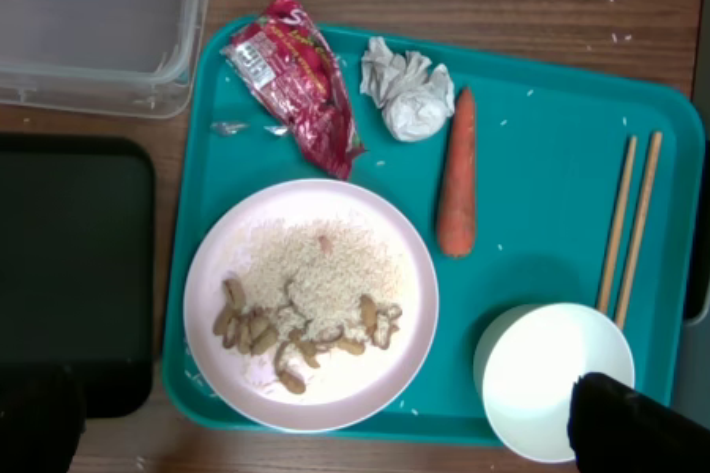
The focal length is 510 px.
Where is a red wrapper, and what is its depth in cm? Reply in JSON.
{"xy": [294, 76], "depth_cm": 37.1}
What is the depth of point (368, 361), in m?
0.391
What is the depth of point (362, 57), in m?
0.390
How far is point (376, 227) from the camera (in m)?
0.385
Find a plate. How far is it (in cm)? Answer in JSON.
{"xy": [216, 242], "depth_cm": 36.8}
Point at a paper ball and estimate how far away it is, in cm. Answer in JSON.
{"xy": [406, 89], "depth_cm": 36.7}
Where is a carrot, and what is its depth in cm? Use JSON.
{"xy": [455, 177], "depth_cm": 38.5}
